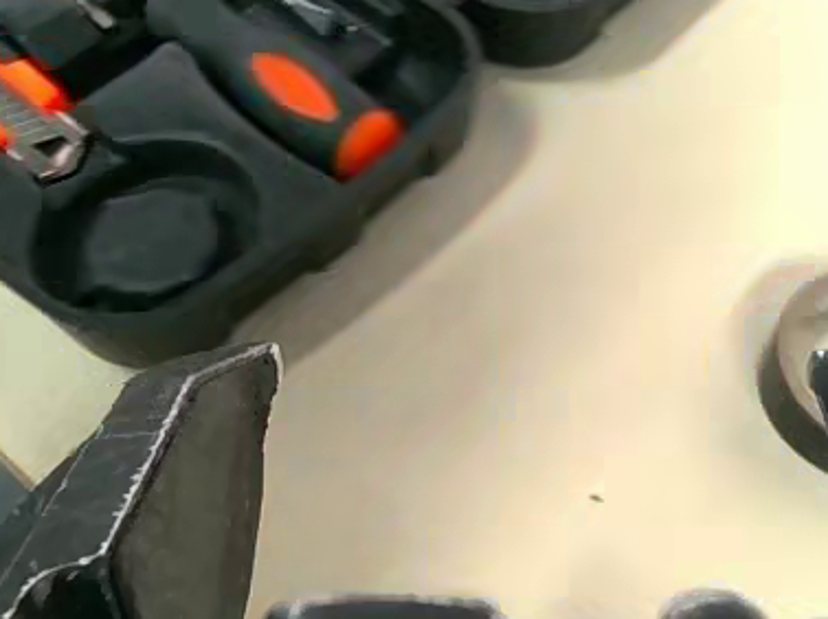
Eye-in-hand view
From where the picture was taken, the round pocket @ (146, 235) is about 23.2 centimetres away.
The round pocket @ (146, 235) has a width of 5.9 centimetres.
